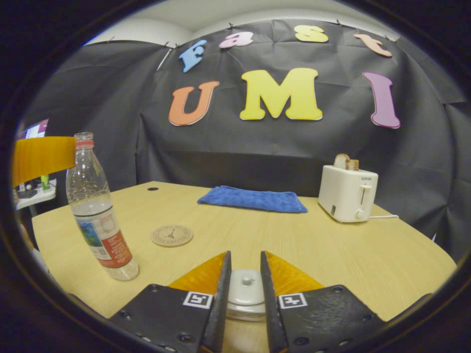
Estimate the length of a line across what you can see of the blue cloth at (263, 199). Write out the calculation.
True span ≈ 34.3 cm
Opposite edges: (206, 194), (302, 203)
Span in the image = √((302 - 206)² + (203 - 194)²) = 96 px
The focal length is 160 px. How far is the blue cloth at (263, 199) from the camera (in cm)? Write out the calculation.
Depth = focal length · true span / span in the image = 160 · 34.3 / 96 = 57.2 cm
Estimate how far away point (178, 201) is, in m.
0.519
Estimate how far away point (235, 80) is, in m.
0.641
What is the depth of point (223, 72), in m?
0.659
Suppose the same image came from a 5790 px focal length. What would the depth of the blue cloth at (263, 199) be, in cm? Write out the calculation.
Depth = focal length · true span / span in the image = 5790 · 34.3 / 96 = 2068.7 cm
